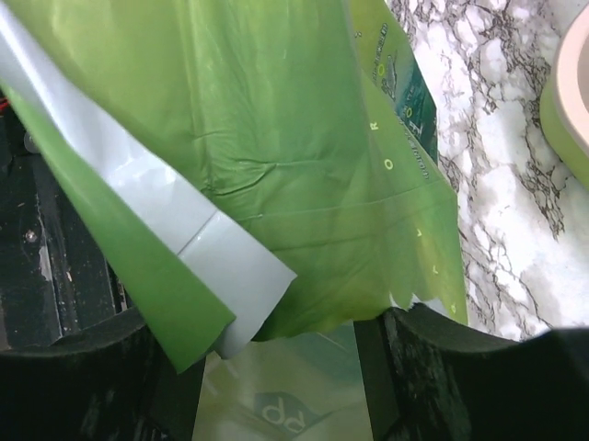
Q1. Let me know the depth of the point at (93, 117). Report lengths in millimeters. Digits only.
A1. 70

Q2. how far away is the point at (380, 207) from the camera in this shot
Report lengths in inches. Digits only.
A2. 3.8

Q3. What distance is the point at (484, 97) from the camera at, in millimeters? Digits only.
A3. 321

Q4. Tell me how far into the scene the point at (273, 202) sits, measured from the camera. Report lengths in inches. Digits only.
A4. 3.3

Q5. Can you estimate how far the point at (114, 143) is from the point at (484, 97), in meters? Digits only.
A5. 0.336

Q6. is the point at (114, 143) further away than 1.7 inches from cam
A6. Yes

